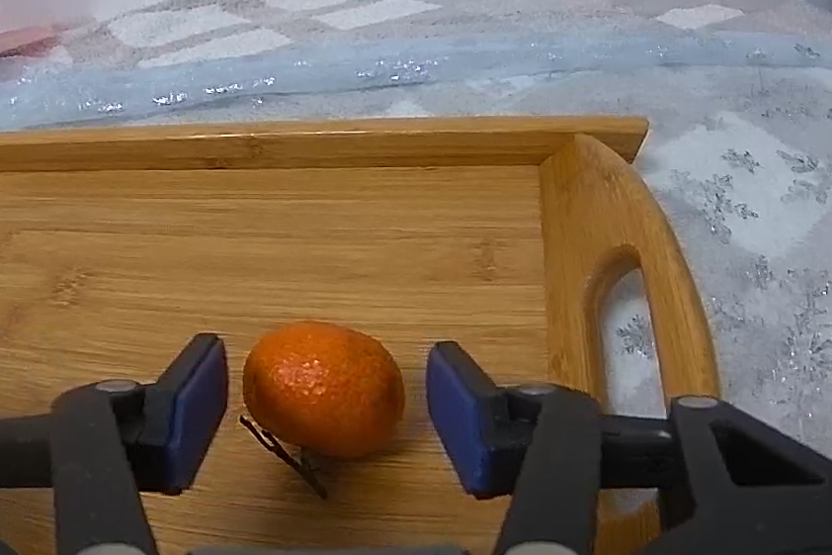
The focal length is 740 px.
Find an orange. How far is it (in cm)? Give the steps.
Pixel: (324, 389)
Edge pixels: (245, 361), (401, 414)
Size in the image = sqrt((401 - 245)**2 + (414 - 361)**2) = 165 px
Real size ~ 4.0 cm
Depth = focal length * real size / size in the image = 740 * 4.0 / 165 = 17.9 cm
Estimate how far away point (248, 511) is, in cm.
17.4
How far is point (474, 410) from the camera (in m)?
0.10
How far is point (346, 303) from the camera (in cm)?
23.5
